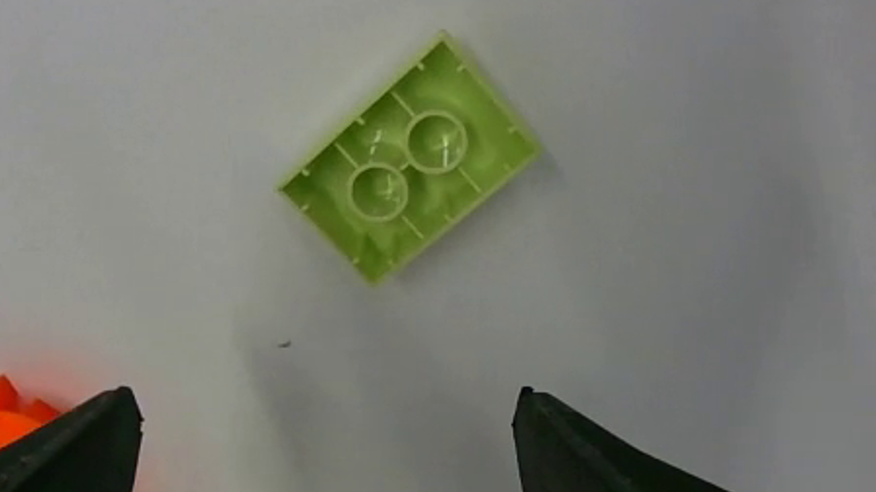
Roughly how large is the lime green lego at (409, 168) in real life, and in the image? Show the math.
Actual span ≈ 4.5 cm
Opposite edges: (333, 240), (493, 91)
Span in pixels = √((493 - 333)² + (240 - 91)²) = 219 px
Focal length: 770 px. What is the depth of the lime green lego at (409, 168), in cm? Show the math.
Distance = focal length × actual span / span in pixels = 770 × 4.5 / 219 = 15.8 cm
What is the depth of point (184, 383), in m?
0.212
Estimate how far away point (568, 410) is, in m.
0.133
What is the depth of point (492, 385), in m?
0.203
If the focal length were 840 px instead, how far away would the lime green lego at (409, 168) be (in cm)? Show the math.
Distance = focal length × actual span / span in pixels = 840 × 4.5 / 219 = 17.3 cm
